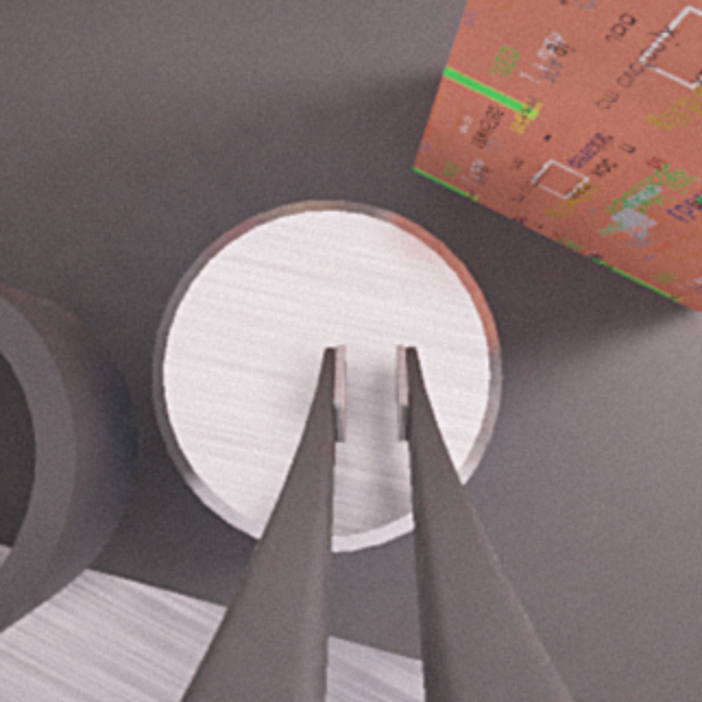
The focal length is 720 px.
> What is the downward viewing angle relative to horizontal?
86°
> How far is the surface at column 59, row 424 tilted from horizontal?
1°
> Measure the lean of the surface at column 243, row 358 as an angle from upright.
90°
